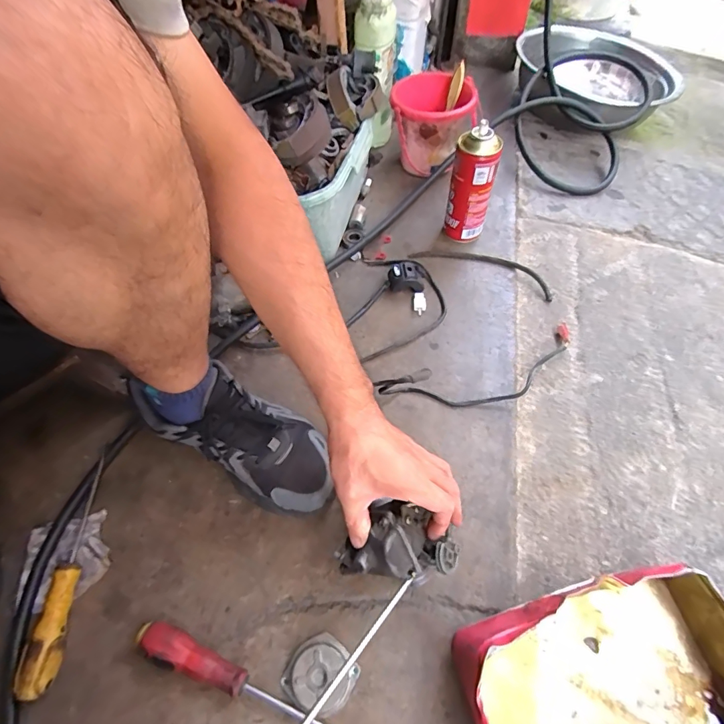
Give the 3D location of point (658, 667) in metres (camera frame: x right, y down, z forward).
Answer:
(0.298, 0.306, 0.429)

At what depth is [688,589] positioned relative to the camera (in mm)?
446

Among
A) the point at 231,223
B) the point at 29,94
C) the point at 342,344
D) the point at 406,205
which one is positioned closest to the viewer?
the point at 29,94

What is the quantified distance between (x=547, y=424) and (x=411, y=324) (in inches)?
9.23

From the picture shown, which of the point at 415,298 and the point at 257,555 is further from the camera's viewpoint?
the point at 415,298

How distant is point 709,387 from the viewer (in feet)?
2.049

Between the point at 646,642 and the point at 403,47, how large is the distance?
42.14 inches

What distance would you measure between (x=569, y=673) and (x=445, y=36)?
1277 mm

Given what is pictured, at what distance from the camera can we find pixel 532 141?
92.4cm

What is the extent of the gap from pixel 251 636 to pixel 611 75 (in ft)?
4.127

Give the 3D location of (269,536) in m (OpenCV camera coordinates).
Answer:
(-0.105, 0.198, 0.486)

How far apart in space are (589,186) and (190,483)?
875mm

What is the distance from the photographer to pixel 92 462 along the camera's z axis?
1.791 ft

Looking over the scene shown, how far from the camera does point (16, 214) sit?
17.1 centimetres

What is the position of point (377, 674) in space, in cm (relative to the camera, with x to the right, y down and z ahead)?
(1.5, 30.2, 41.3)

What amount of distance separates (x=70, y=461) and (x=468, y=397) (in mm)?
523

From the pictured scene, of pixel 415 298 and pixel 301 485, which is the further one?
pixel 415 298

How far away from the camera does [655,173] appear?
905 millimetres

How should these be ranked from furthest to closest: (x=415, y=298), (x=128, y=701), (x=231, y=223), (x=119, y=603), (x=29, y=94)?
(x=415, y=298) → (x=119, y=603) → (x=128, y=701) → (x=231, y=223) → (x=29, y=94)

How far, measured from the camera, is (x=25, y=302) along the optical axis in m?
0.210

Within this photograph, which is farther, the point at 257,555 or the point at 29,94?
the point at 257,555

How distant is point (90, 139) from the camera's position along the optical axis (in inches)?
6.13

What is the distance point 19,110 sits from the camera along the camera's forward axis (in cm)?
13.9
